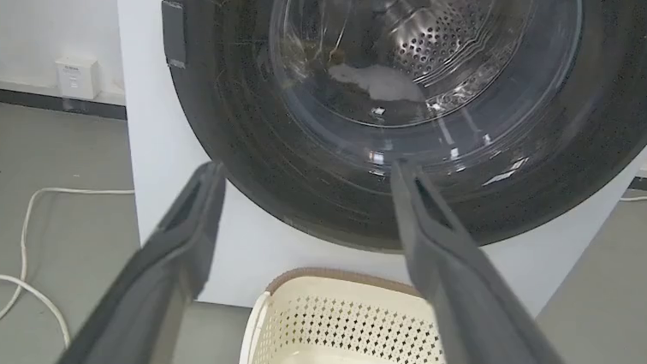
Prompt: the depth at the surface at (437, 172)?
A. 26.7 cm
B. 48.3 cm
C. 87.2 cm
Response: B

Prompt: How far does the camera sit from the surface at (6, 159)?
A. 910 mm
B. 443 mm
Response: A

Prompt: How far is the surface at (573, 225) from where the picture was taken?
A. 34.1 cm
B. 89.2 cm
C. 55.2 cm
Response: C

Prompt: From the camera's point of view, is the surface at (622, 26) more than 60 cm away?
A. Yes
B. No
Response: B

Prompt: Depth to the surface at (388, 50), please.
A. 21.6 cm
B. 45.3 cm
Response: B

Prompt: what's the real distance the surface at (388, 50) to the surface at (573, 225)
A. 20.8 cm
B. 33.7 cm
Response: B

